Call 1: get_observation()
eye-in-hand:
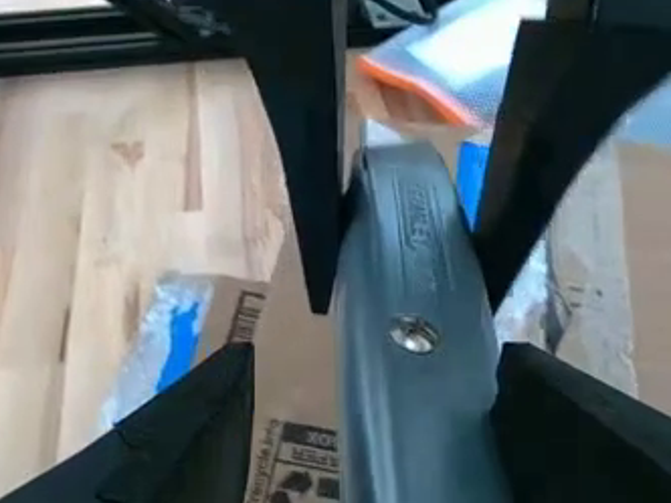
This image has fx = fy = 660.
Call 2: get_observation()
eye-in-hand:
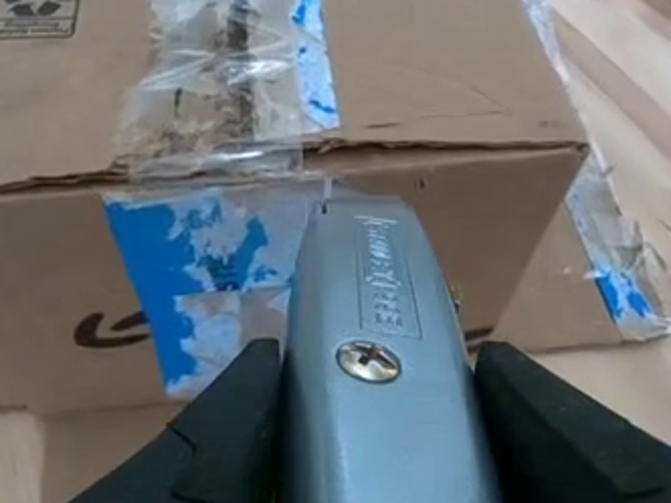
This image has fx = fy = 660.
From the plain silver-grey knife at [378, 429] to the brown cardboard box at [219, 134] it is 133 millimetres.
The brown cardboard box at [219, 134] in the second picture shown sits 194 millimetres from the camera.
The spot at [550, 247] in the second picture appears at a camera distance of 368 millimetres.
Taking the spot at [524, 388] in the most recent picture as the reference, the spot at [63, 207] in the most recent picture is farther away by 100 millimetres.
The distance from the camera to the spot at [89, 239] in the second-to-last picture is 456 millimetres.
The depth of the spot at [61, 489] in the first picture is 59 millimetres.
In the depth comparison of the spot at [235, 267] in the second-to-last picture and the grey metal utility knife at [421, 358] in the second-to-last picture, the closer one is the grey metal utility knife at [421, 358] in the second-to-last picture.
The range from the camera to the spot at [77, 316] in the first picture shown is 414 millimetres.
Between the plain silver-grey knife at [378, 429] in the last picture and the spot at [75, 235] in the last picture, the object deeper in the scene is the spot at [75, 235] in the last picture.
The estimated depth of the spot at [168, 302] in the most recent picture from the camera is 226 millimetres.
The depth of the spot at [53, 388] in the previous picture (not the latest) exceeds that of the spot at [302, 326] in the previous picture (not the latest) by 143 millimetres.
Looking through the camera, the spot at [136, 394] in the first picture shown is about 376 millimetres away.
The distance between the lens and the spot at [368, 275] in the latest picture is 104 millimetres.
